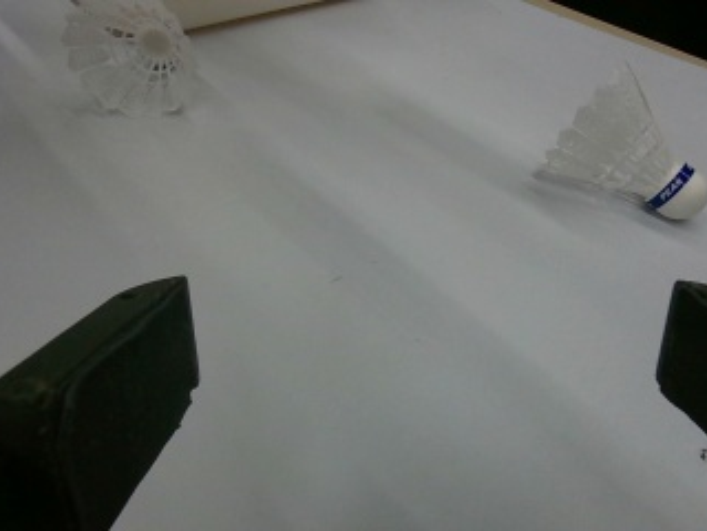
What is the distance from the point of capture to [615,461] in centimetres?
15.0

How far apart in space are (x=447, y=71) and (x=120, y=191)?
0.230 meters

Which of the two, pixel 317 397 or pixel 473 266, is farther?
pixel 473 266

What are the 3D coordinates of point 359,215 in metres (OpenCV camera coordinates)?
(0.003, -0.023, 0.227)

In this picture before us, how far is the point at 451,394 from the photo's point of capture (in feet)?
0.539

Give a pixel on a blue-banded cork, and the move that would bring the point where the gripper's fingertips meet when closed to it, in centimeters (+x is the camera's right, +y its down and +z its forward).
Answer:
(681, 193), offset (14.2, -4.3, 10.9)

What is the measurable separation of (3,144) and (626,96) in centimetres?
31.3

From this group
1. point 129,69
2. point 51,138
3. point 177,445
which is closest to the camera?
point 177,445

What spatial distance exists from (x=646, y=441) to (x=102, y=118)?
0.977ft

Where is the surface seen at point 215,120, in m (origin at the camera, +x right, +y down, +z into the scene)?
(-0.077, -0.081, 0.275)

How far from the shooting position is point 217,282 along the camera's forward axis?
19.4 cm

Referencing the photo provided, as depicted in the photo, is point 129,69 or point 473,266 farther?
point 129,69

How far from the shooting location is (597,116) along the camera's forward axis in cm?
24.5

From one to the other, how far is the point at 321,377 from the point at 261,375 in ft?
0.067

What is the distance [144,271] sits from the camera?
0.197m

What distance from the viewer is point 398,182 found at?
245 mm

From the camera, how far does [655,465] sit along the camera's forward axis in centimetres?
14.9

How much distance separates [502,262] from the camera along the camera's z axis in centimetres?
21.0
